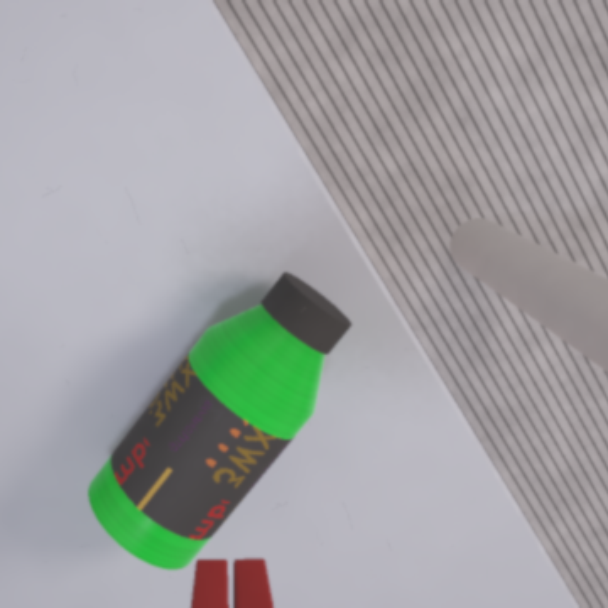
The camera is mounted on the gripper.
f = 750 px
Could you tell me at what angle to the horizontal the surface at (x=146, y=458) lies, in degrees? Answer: roughly 48°
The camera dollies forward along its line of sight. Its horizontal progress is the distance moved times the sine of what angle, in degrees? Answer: roughly 19°
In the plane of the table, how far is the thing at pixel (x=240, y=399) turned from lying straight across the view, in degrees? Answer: roughly 52°
